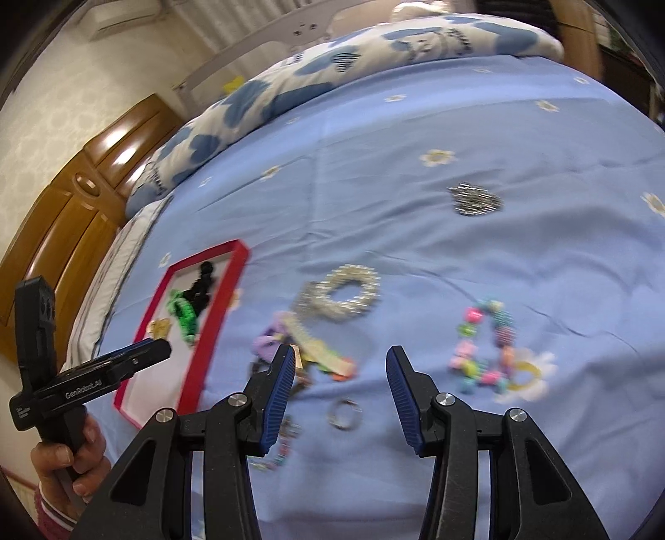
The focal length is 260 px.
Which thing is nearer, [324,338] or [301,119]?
[324,338]

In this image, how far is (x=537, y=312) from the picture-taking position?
5.87 inches

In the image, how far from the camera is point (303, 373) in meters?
0.201

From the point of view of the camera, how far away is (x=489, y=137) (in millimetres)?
282

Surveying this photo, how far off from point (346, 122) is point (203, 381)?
21.35 inches

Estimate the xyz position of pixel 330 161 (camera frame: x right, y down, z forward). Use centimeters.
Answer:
(-1.4, -21.1, 39.9)

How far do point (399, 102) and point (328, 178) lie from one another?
29.3cm

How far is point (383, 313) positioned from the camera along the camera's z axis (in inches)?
8.32

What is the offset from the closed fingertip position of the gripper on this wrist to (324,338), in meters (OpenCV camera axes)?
(-0.013, 0.009, 0.088)

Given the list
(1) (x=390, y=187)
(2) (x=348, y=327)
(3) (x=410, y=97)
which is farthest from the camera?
(3) (x=410, y=97)

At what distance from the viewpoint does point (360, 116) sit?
1.544ft

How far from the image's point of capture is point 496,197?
22.8 centimetres

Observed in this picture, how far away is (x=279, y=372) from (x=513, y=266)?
0.197 meters

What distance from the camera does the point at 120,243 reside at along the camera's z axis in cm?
66.5

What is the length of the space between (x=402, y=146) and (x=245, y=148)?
1.860 feet

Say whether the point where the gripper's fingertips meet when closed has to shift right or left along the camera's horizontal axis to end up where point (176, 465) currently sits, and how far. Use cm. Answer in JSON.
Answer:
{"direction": "left", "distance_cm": 4.8}

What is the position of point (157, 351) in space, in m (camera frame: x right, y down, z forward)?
(-0.149, 0.055, 0.167)

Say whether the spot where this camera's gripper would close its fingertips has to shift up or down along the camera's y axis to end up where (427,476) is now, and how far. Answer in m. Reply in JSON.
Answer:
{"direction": "down", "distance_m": 0.083}

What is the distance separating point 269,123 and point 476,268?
854 millimetres

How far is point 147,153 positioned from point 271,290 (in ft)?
4.953

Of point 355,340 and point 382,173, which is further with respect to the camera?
point 382,173

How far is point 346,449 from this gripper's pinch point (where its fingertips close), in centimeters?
8.5

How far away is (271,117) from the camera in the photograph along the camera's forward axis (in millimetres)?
736

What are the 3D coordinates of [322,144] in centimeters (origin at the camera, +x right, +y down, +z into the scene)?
(-3.1, -28.1, 45.5)

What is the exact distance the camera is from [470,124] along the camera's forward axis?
314 millimetres

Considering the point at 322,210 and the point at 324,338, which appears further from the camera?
the point at 322,210

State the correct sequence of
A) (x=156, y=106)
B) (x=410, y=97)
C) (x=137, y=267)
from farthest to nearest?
(x=156, y=106) > (x=137, y=267) > (x=410, y=97)
